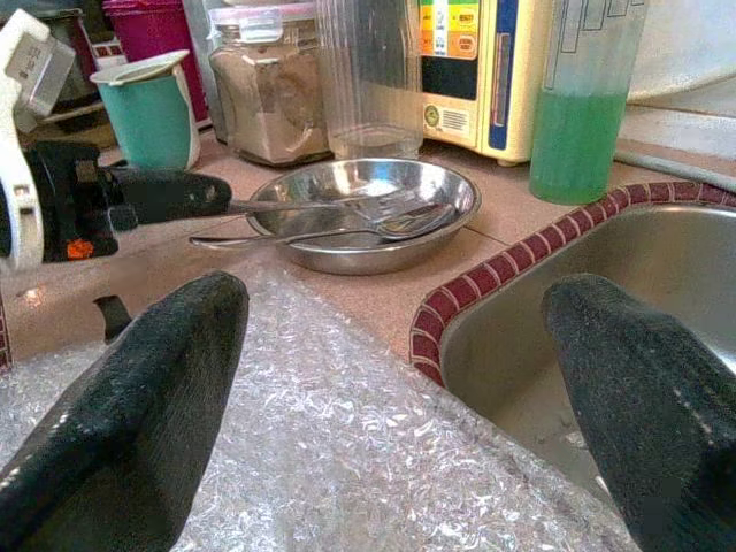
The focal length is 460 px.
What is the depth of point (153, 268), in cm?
32.7
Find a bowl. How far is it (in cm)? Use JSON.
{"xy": [353, 253], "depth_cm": 27.8}
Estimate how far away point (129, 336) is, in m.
0.07
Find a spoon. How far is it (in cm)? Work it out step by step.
Pixel: (415, 223)
Opposite edges: (229, 248), (452, 217)
Size in pixels = sqrt((452 - 229)^2 + (248 - 217)^2) = 225 px
Real size ≈ 16.2 cm
Depth = focal length * real size / size in pixels = 460 * 16.2 / 225 = 33.1 cm
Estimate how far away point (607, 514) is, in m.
0.13
